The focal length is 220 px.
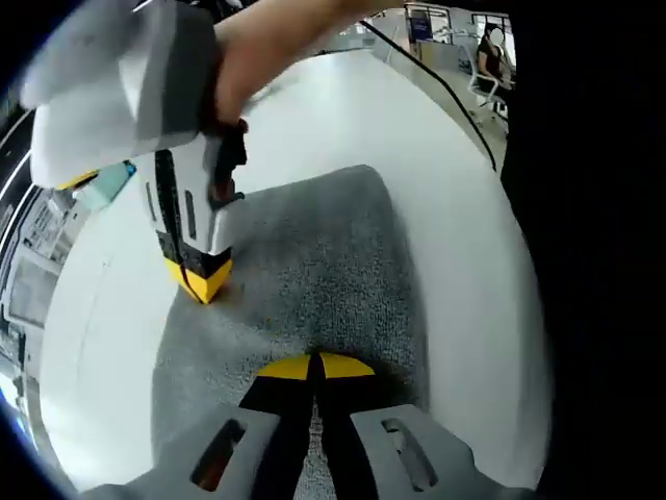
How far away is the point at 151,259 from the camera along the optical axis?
21.0 centimetres

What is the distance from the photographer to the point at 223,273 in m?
0.130

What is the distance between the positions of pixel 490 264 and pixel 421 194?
8.6 centimetres

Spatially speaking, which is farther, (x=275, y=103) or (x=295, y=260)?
(x=275, y=103)

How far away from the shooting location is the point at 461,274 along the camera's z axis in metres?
0.132

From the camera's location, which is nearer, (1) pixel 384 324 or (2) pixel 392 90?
(1) pixel 384 324

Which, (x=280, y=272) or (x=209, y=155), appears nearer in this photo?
(x=209, y=155)

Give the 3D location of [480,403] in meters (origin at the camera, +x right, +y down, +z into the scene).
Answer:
(0.093, 0.089, 0.083)

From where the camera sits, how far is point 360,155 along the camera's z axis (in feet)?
0.738

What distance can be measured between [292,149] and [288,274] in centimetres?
19.5

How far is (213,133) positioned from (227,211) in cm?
3.8

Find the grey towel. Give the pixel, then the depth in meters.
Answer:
[312,271], 0.133 meters

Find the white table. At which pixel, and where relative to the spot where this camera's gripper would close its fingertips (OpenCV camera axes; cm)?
[437, 188], offset (10.8, -11.1, 5.5)

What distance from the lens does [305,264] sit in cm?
13.6

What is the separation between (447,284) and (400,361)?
0.063m

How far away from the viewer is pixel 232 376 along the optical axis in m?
0.110

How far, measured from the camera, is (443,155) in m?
0.204

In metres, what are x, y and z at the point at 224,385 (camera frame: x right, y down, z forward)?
(-0.062, 0.082, 0.108)

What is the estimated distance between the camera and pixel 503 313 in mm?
109
